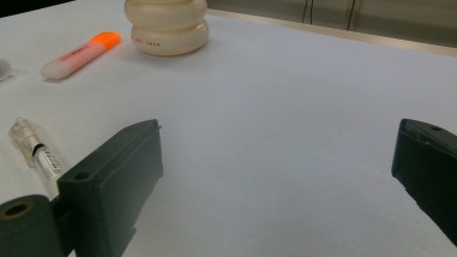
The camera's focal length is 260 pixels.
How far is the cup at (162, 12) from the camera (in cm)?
30.6
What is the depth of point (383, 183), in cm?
17.7
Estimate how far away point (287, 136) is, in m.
0.21
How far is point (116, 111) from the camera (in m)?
0.24
